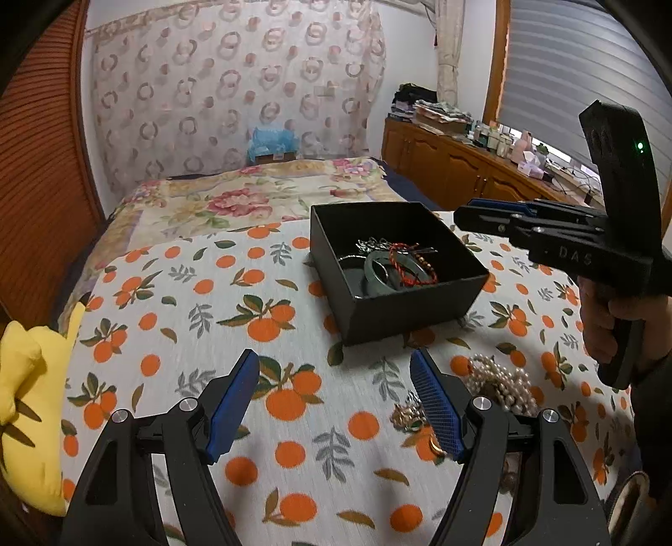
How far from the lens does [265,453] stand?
0.444 ft

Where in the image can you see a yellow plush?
(25, 391)

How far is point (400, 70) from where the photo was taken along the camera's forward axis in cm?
157.6

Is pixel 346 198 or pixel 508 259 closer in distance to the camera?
pixel 508 259

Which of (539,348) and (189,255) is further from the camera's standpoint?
(189,255)

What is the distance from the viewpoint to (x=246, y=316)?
213 millimetres

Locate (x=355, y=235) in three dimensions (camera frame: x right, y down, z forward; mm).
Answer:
(22, -54, 274)

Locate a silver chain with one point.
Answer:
[372,244]

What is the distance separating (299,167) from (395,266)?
1179 millimetres

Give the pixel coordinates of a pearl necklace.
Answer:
(500, 382)

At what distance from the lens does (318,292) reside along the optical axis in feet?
0.78

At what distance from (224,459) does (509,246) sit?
0.44 metres

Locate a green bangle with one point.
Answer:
(378, 273)

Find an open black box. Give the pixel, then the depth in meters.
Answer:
(399, 303), 0.175 meters

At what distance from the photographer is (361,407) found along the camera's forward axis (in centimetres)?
16.5

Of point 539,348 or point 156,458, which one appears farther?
point 539,348

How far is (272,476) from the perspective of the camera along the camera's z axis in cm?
12.4

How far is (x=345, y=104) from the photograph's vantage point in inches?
66.35

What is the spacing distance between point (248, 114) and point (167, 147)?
0.66 metres

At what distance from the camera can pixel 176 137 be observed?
140.1cm

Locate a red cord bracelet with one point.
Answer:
[410,269]

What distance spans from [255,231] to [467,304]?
0.25 meters

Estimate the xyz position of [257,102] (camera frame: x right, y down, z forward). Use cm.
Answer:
(-58.2, -136.2, 149.8)
